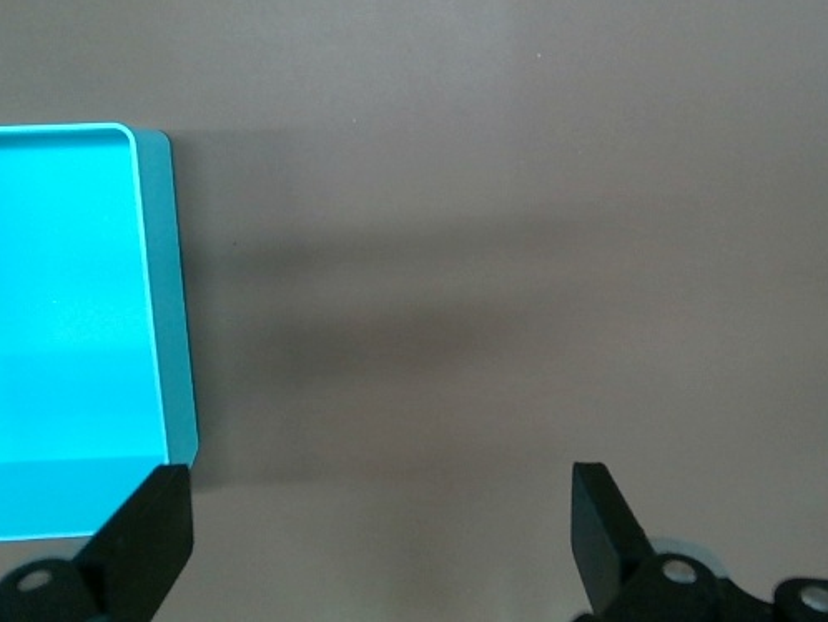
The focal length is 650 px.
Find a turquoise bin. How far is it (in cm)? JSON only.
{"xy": [40, 351], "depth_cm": 56.9}
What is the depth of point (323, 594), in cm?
64.5
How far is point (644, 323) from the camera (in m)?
0.602
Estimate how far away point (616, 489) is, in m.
0.133
